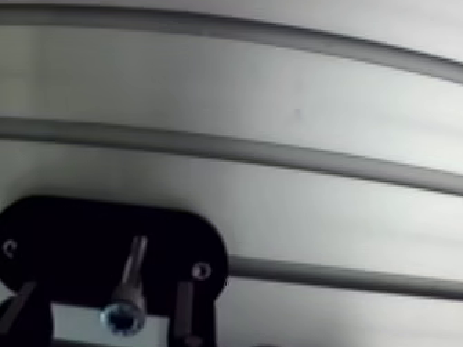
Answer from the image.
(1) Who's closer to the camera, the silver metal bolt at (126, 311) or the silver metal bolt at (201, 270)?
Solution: Of the silver metal bolt at (126, 311) and the silver metal bolt at (201, 270), the camera is closer to the silver metal bolt at (126, 311).
